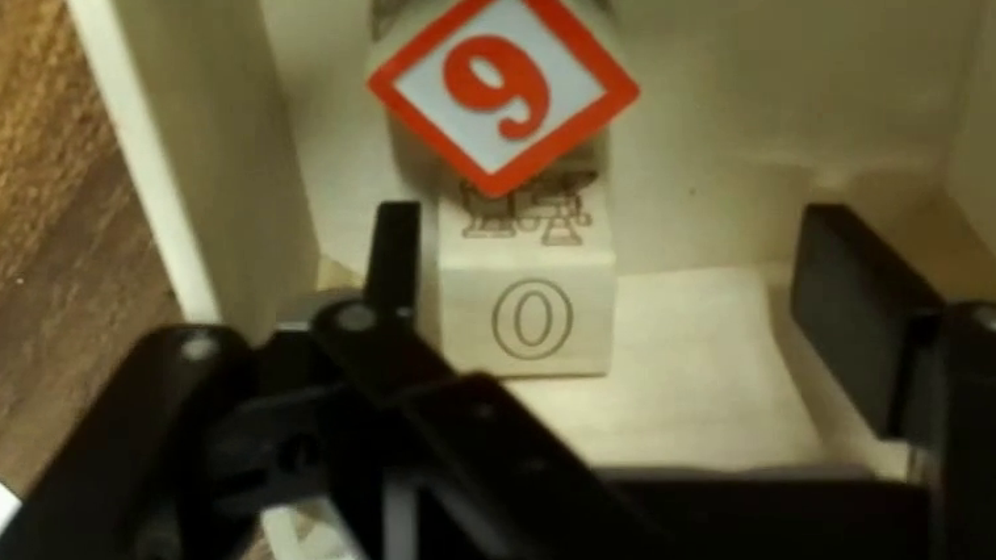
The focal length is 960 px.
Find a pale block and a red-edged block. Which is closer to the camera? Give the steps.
Pale block: pixel (524, 258), depth ≈ 16.3 cm
Red-edged block: pixel (502, 80), depth ≈ 14.3 cm
Compare the depths: 14.3 < 16.3
Closer: red-edged block
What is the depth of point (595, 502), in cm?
8.2
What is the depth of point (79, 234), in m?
0.198
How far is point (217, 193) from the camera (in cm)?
12.3
